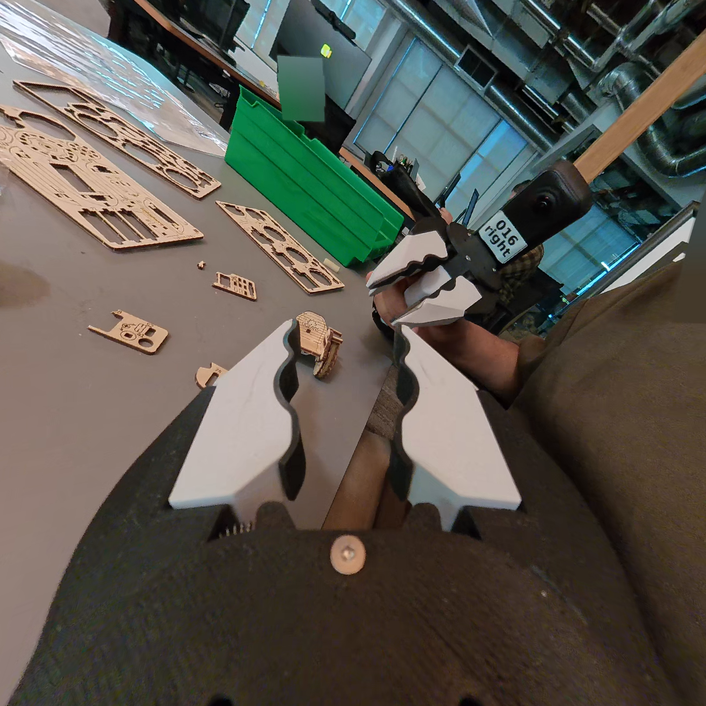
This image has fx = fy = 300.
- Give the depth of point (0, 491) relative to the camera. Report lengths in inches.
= 4.0
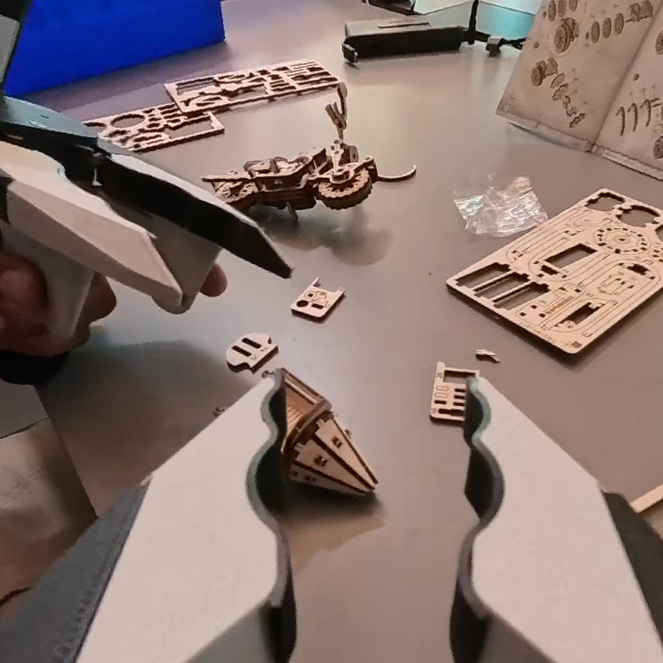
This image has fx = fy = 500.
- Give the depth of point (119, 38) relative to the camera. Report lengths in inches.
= 25.5
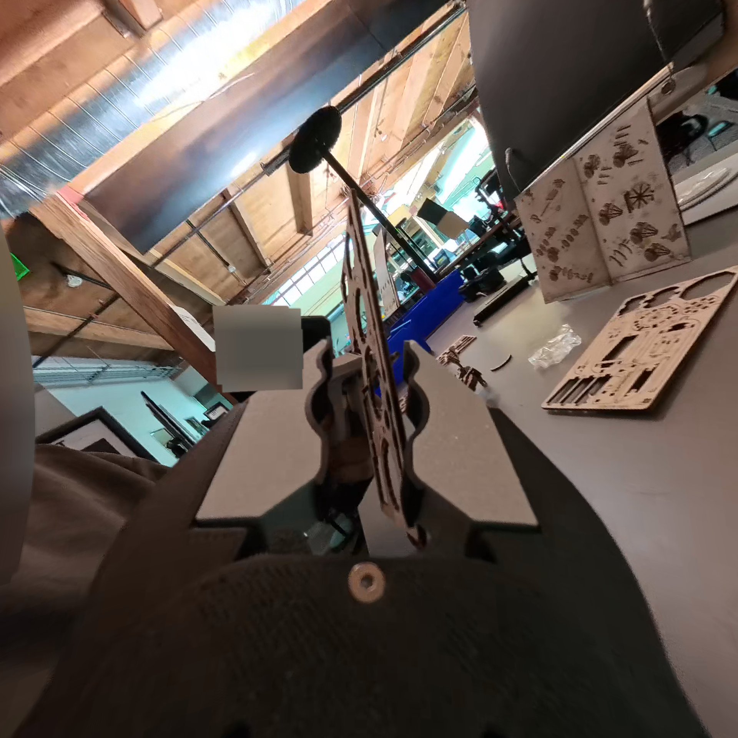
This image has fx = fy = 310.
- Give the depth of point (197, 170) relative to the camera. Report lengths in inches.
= 90.0
